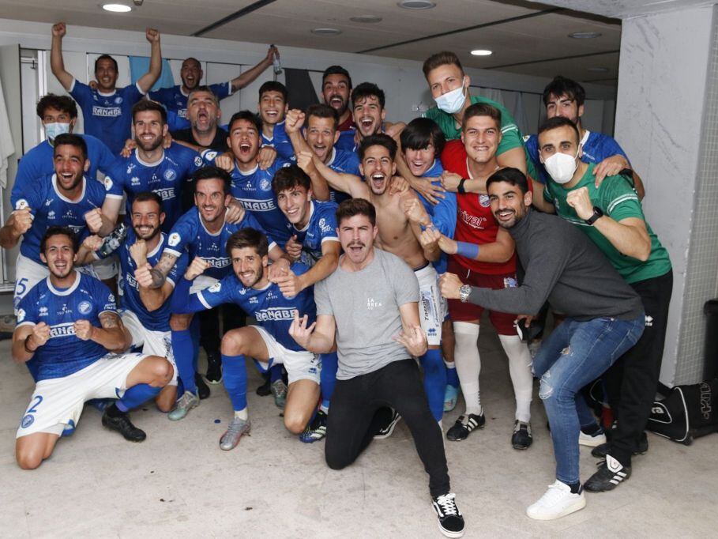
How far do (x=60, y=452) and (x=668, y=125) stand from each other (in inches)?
147

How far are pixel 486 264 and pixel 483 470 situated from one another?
3.40 ft

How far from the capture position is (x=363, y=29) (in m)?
5.39

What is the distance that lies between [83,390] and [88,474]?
498 millimetres

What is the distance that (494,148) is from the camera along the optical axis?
3.46 m

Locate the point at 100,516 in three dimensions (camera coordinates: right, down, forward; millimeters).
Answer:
(-1074, 1026, 2866)

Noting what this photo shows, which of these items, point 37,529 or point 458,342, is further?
point 458,342

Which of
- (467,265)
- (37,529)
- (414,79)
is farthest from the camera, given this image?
(414,79)

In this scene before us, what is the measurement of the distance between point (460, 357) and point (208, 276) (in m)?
1.54

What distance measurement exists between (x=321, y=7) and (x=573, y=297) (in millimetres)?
2626

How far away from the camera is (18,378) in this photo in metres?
4.46

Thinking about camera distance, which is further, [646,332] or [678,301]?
[678,301]

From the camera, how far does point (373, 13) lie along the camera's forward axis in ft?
15.3

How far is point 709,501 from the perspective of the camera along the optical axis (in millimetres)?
3052

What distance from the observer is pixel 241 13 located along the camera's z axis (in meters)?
4.76

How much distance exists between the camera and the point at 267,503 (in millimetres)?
2992

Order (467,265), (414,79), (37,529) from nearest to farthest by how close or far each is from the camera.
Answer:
(37,529) → (467,265) → (414,79)

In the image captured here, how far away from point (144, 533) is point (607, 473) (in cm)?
203

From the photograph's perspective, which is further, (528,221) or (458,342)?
(458,342)

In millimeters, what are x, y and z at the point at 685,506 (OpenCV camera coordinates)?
(1408, 1021, 3007)

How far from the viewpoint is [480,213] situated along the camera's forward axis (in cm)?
357

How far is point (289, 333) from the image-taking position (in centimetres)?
363

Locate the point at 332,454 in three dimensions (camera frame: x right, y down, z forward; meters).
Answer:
(-0.13, 0.87, 3.28)
